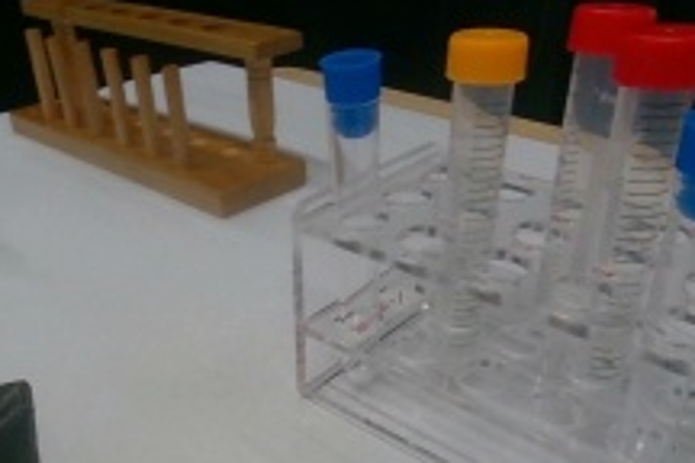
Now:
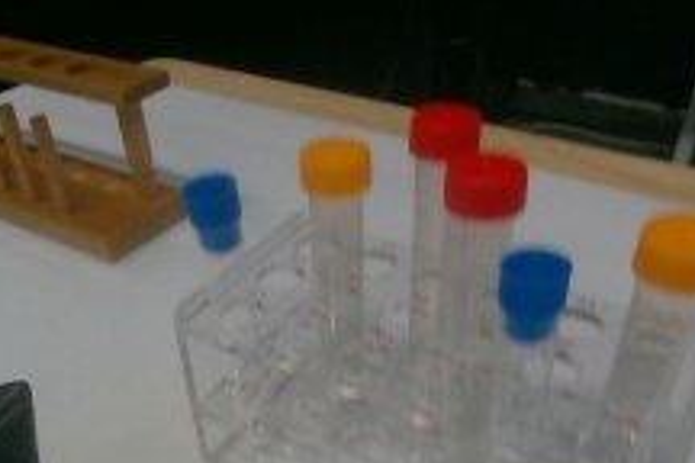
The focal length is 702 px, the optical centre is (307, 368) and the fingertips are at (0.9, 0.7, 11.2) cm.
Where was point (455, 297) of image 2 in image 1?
[611, 194]
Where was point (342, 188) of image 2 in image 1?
[494, 73]
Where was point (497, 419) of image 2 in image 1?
[652, 328]
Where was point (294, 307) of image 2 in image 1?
[421, 219]
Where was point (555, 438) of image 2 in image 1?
out of view
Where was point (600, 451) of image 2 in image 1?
out of view
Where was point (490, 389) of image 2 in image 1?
[643, 302]
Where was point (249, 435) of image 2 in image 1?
[351, 373]
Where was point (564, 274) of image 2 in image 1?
out of view
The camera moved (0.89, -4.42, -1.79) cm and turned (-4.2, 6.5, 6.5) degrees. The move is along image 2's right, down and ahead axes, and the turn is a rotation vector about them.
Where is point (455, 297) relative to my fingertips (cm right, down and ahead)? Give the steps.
Match in image 1: (611, 194)
Lens distortion: small
Corrected for the turn = (611, 194) rotated by (4.2, -6.5, -6.5) degrees = (502, 118)
Parallax in y = 118 - 297 = -179 px
Pixels from centre = 118 - 368 = -250 px
Depth = (focal length * move down - pixels from centre * move ahead) / parallax = (702 * (-4.42) - (-250) * (-1.79)) / (-179) = (-3102.84 - 447.5) / (-179) = -3550.34 / (-179) = 19.8 cm
Right of the camera = (x - centre x) * depth / focal length = (455 - 307) * 19.8 / 702 = 4.2 cm
Down from the camera = (y - centre y) * depth / focal length = (297 - 368) * 19.8 / 702 = -2.0 cm
Offset = (right, down, depth) - fingertips = (4.2, -2.0, 19.8) - (0.9, 0.7, 11.2) = (3.3, -2.7, 8.6) cm
Would closing now pinch that exact spot? no
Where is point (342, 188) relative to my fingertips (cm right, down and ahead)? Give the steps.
Match in image 1: (494, 73)
Lens distortion: small
Corrected for the turn = (494, 73) rotated by (4.2, -6.5, -6.5) degrees = (378, 2)
Parallax in y = 2 - 188 = -186 px
Pixels from centre = 2 - 368 = -366 px
Depth = (focal length * move down - pixels from centre * move ahead) / parallax = (702 * (-4.42) - (-366) * (-1.79)) / (-186) = (-3102.84 - 655.14) / (-186) = -3757.98 / (-186) = 20.2 cm
Right of the camera = (x - centre x) * depth / focal length = (342 - 307) * 20.2 / 702 = 1.0 cm
Down from the camera = (y - centre y) * depth / focal length = (188 - 368) * 20.2 / 702 = -5.2 cm
Offset = (right, down, depth) - fingertips = (1.0, -5.2, 20.2) - (0.9, 0.7, 11.2) = (0.1, -5.9, 9.0) cm
Would closing now pinch that exact spot? no
